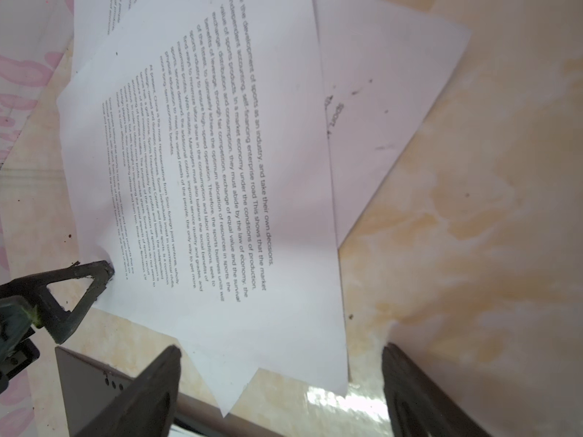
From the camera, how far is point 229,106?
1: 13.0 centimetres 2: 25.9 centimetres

1: 13.0 centimetres

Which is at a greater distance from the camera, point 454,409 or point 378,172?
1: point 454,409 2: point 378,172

2: point 378,172

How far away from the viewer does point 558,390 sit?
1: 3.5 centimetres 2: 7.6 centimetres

2: 7.6 centimetres

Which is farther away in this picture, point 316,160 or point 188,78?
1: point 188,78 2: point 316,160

1: point 188,78

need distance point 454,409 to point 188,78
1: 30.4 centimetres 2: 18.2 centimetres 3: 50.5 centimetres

2: 18.2 centimetres

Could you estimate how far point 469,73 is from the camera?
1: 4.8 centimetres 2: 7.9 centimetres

2: 7.9 centimetres

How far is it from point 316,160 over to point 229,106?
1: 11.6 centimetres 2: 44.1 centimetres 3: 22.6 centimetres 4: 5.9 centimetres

4: 5.9 centimetres

